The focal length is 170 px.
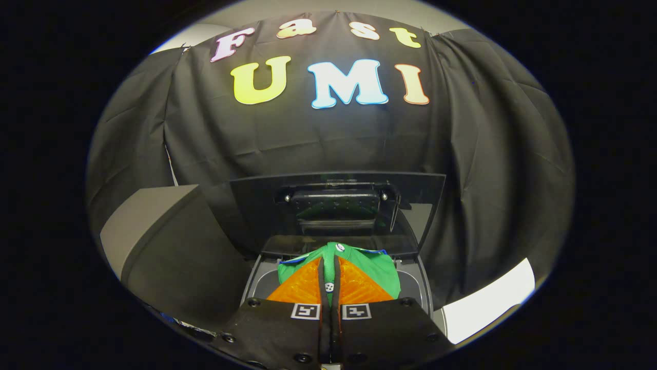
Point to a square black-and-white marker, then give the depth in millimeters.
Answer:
(305, 311), 58 millimeters

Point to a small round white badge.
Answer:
(339, 247)

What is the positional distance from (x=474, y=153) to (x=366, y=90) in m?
0.60

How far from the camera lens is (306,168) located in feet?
2.64

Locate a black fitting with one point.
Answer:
(336, 203)

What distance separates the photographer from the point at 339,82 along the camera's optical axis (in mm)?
623

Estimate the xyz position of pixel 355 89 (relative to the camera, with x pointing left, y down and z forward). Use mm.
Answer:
(-105, -540, 635)

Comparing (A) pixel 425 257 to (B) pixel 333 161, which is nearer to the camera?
(B) pixel 333 161

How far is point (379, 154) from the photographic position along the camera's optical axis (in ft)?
2.55

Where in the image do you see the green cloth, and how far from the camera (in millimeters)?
(383, 269), 135 millimeters

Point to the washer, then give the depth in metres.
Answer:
(419, 288), 0.237 metres

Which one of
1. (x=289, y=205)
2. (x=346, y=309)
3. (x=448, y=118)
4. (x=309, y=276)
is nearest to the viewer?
(x=346, y=309)

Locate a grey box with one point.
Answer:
[153,232]

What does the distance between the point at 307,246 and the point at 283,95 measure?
0.77 metres

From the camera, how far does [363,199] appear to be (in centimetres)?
24.1

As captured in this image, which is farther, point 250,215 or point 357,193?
point 250,215

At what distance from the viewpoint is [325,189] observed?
0.25m

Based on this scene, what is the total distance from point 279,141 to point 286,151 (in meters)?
0.07

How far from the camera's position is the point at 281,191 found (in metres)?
0.26

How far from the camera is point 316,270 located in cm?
11.3

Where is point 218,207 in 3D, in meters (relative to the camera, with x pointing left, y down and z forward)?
(0.700, 0.111, 0.852)

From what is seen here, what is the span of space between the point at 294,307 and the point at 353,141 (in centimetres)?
77.4

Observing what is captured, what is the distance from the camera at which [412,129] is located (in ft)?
2.35
